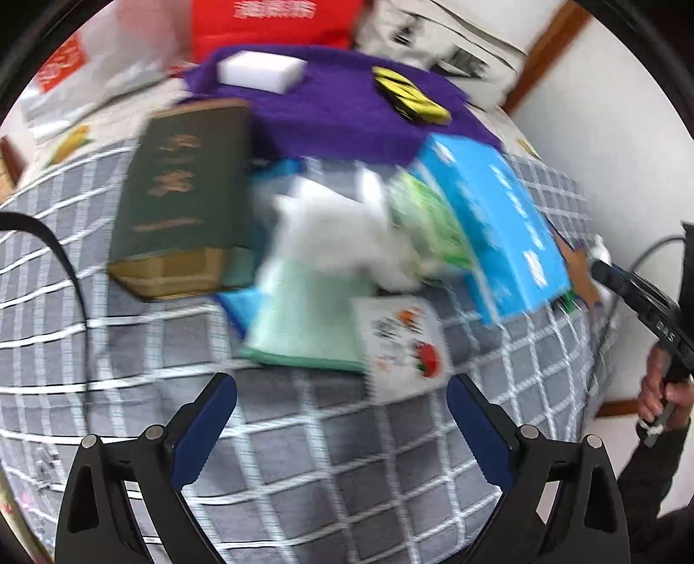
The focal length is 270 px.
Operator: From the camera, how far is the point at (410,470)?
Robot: 14.9 centimeters
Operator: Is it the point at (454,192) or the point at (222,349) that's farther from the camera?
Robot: the point at (454,192)
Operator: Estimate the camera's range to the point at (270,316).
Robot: 14.2 centimeters
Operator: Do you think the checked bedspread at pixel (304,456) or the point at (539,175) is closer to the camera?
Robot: the checked bedspread at pixel (304,456)
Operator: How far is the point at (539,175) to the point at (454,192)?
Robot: 26.2 centimeters
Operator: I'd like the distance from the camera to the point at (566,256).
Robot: 26.6 centimeters
